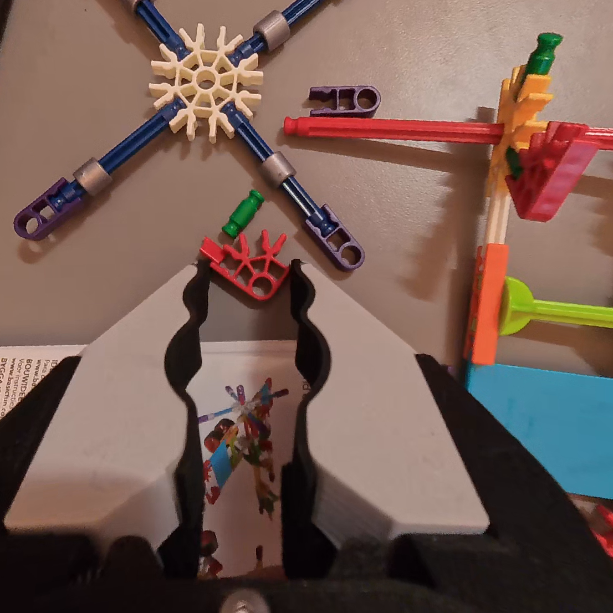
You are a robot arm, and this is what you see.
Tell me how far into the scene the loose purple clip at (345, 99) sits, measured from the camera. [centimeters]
Maybe 15.9 cm.
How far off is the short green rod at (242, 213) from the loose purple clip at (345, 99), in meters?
It comes to 0.054 m.
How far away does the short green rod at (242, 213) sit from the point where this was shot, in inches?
The camera is 5.9 in from the short green rod at (242, 213).
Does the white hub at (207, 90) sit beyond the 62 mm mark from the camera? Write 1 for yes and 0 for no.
1
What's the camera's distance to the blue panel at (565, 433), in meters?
Depth: 0.154 m.
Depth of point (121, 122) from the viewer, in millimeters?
152 mm or so.
